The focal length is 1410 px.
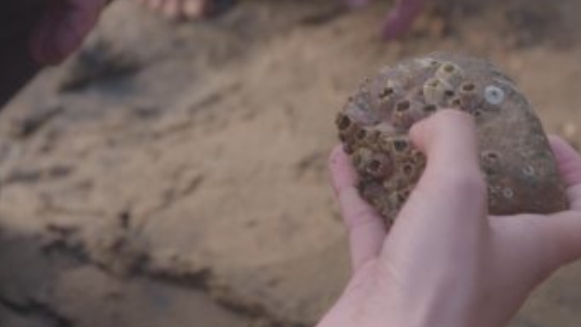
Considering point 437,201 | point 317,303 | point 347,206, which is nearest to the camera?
point 437,201

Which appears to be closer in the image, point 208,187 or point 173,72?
point 208,187

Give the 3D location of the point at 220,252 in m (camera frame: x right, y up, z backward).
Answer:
(-0.12, -0.15, -2.40)

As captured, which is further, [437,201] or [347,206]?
[347,206]

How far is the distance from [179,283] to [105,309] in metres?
0.13

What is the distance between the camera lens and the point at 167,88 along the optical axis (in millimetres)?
3012

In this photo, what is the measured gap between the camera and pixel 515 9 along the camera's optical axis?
3123mm

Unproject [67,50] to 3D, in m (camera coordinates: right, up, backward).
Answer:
(-0.33, 0.17, -2.07)

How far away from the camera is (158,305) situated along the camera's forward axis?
2.30m

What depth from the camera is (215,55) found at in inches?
122

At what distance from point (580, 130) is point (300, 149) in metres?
0.52

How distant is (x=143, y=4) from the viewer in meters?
3.31

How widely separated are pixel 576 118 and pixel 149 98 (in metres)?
0.89

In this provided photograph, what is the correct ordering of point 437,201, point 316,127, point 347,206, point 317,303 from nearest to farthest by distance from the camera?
point 437,201
point 347,206
point 317,303
point 316,127

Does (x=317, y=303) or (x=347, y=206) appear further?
(x=317, y=303)

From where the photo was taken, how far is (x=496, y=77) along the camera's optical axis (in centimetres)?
171

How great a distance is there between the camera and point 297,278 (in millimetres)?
2312

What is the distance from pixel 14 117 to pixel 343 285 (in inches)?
37.7

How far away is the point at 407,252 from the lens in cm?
129

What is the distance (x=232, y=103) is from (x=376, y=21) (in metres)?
0.41

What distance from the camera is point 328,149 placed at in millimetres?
2646

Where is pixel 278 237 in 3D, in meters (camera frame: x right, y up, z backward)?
(-0.02, -0.13, -2.42)

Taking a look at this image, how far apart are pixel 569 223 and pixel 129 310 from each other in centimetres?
100
